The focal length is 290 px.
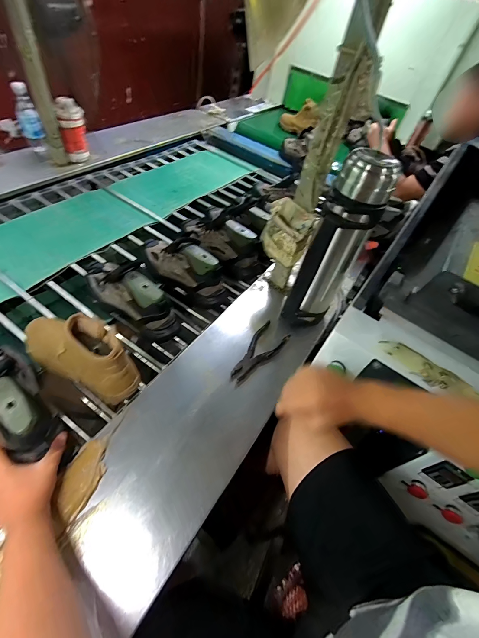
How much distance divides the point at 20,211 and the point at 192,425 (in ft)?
3.16

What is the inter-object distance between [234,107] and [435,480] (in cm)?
280.4

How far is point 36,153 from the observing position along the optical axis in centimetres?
121.3

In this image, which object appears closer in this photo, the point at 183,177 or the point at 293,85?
the point at 183,177

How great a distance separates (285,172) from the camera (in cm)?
150.2

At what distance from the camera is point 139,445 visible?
528 millimetres

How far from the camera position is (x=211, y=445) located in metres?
0.57

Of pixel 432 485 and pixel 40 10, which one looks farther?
pixel 40 10

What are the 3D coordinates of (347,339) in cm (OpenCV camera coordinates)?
(21.5, 4.0, 58.6)

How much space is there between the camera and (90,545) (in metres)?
0.44

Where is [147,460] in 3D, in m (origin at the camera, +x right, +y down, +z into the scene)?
(-0.161, 0.249, 0.517)

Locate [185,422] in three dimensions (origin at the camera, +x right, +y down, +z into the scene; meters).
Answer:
(-0.106, 0.202, 0.574)

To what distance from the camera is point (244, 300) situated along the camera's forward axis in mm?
822

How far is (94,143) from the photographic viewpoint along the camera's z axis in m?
1.34

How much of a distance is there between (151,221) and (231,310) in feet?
1.65

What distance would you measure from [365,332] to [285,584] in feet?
1.62

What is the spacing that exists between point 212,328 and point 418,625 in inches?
22.39

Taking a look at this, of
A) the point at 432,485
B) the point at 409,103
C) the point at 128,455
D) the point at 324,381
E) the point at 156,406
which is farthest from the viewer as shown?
the point at 409,103

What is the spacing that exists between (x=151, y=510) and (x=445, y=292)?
0.65m

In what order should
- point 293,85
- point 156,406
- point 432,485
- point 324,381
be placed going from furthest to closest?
point 293,85 > point 432,485 > point 156,406 > point 324,381

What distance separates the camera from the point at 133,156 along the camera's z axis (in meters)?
1.44

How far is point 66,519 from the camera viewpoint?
0.45 metres

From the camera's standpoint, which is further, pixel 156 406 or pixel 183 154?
pixel 183 154
